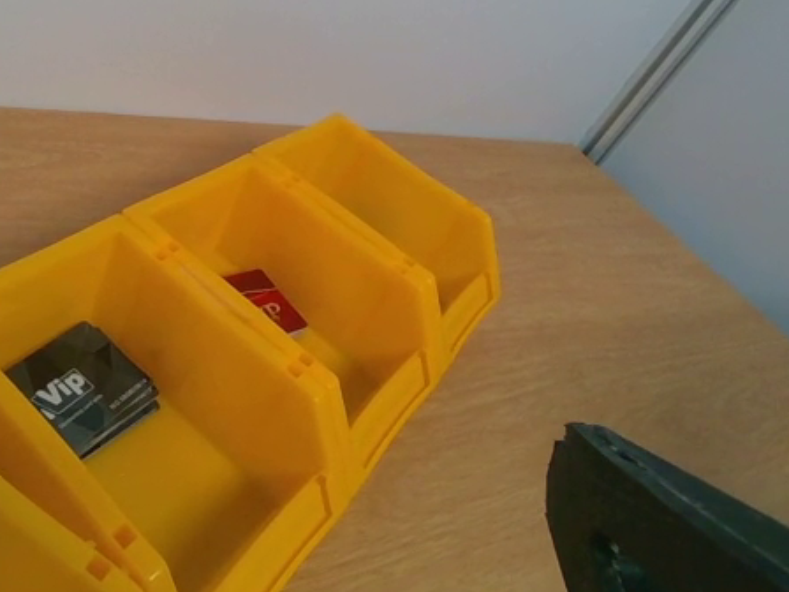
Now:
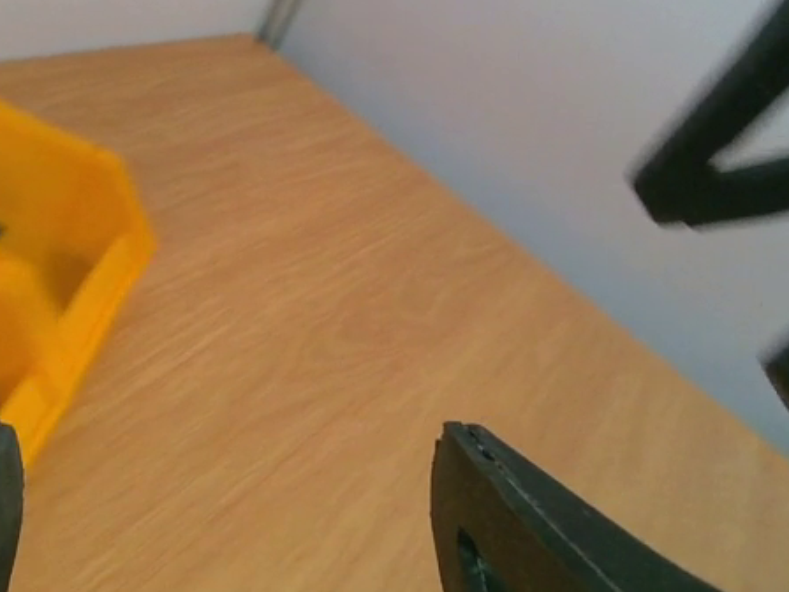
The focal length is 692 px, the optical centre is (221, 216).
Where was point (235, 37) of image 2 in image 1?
[562, 146]
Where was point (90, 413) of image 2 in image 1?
[437, 409]
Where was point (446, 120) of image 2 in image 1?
[787, 261]
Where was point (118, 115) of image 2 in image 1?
[460, 191]
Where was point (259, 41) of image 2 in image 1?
[584, 154]
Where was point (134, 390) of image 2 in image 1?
[472, 404]
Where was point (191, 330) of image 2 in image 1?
[519, 374]
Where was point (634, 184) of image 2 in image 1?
moved
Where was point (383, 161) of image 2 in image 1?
[706, 286]
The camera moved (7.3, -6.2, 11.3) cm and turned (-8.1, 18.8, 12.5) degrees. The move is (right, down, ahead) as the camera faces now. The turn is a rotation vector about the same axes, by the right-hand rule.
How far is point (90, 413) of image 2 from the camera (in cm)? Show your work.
Match in image 1: (437, 409)
Lens distortion: small
Without the rotation = (437, 409) rotated by (8.1, -18.8, -12.5) degrees = (226, 276)
Disparity in y = 276 - 413 = -137 px
Pixels from centre = 276 - 216 = 60 px
Depth = (focal length * move down - pixels from centre * move ahead) / disparity = (692 * (-6.2) - 60 * 11.3) / (-137) = (-4290.4 - 678) / (-137) = -4968.4 / (-137) = 36.3 cm
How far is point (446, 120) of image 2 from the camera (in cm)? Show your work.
Match in image 1: (787, 261)
Lens distortion: small
Without the rotation = (787, 261) rotated by (8.1, -18.8, -12.5) degrees = (472, 82)
Disparity in y = 82 - 120 = -38 px
Pixels from centre = 82 - 216 = -134 px
Depth = (focal length * move down - pixels from centre * move ahead) / disparity = (692 * (-6.2) - (-134) * 11.3) / (-38) = (-4290.4 - (-1514.2)) / (-38) = -2776.2 / (-38) = 73.1 cm
